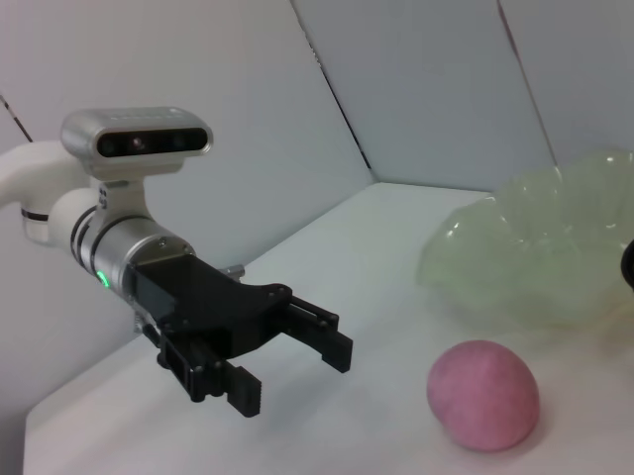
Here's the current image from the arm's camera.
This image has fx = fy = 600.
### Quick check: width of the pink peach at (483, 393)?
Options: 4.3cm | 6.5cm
6.5cm

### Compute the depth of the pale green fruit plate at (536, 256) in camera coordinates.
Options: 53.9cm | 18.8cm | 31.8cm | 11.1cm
53.9cm

